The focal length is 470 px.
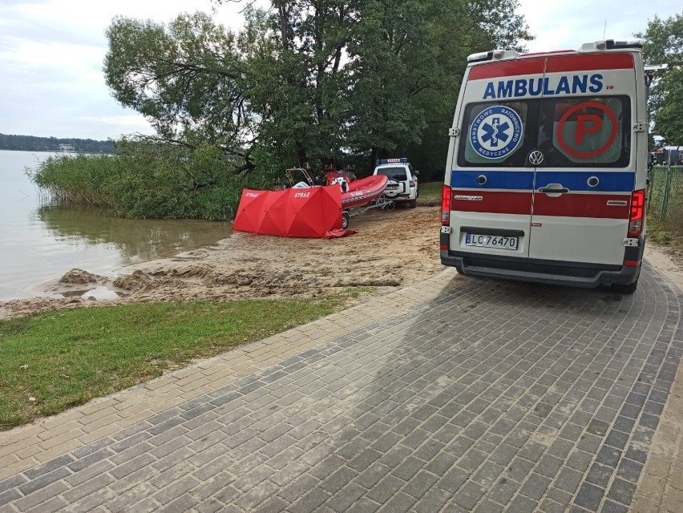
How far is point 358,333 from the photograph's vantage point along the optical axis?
5379 mm

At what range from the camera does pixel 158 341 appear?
17.5ft

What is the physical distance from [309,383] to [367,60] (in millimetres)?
21524

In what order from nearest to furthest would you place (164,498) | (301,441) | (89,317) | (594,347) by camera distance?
(164,498) < (301,441) < (594,347) < (89,317)

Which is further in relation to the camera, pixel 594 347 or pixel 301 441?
pixel 594 347

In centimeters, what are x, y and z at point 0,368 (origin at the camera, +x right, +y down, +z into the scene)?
(-343, 112, 477)

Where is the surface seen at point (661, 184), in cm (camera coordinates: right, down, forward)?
(1029, -231, 1523)

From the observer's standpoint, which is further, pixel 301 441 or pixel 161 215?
pixel 161 215

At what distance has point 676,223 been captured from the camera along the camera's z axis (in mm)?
12359

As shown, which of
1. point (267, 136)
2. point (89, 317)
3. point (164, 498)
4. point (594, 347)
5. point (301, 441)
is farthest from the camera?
point (267, 136)

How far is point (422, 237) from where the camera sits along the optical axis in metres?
14.1

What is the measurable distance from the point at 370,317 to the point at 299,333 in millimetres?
1021

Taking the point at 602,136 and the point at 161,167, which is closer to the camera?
the point at 602,136

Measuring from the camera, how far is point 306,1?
23.7m

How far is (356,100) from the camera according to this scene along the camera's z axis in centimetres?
2328

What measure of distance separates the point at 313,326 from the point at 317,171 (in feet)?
64.6

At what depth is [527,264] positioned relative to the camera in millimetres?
6148

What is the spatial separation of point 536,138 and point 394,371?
140 inches

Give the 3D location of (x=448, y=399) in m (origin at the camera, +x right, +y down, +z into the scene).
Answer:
(0.86, 1.15, 3.80)

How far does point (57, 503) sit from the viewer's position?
265 centimetres

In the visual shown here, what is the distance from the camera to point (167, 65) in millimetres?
25891

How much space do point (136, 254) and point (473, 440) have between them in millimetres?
14131

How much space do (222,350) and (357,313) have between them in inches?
74.9
